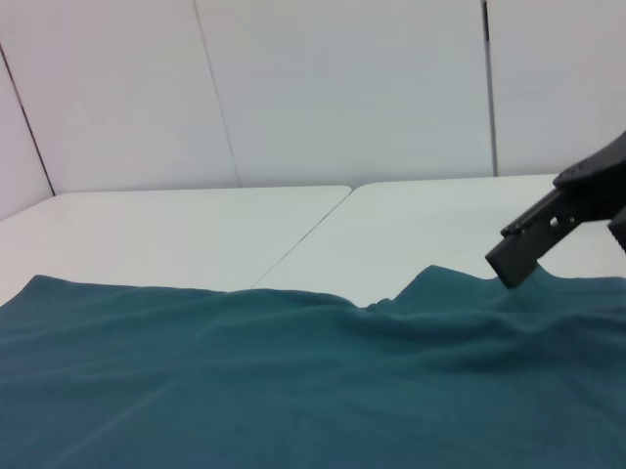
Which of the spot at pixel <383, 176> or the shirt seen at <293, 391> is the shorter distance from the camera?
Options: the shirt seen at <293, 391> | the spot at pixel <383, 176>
the shirt seen at <293, 391>
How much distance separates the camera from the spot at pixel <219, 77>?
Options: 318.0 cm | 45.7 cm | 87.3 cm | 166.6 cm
87.3 cm
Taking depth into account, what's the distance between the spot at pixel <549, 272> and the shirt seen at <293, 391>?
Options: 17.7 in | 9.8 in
9.8 in
